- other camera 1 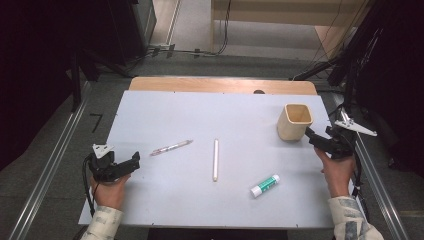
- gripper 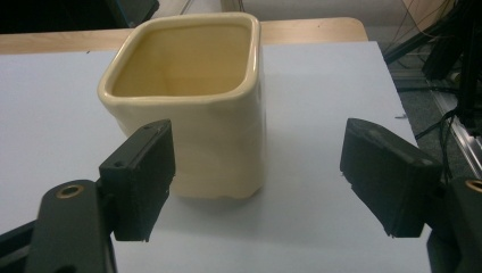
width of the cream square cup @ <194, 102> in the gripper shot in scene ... 0.076 metres
